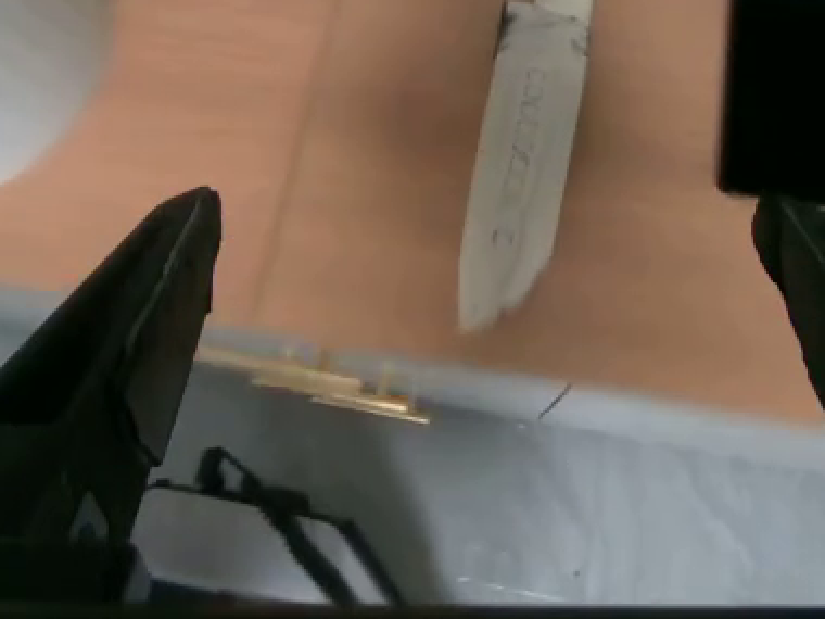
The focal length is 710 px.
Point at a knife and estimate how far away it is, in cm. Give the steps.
Pixel: (541, 42)
Opposite edges: (494, 78), (580, 93)
Size in pixels = √((580 - 494)² + (93 - 78)²) = 87 px
Real size ≈ 4.4 cm
Depth = focal length · real size / size in pixels = 710 · 4.4 / 87 = 35.9 cm
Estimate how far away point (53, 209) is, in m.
0.36
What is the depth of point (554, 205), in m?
0.34
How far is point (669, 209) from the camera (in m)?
0.34
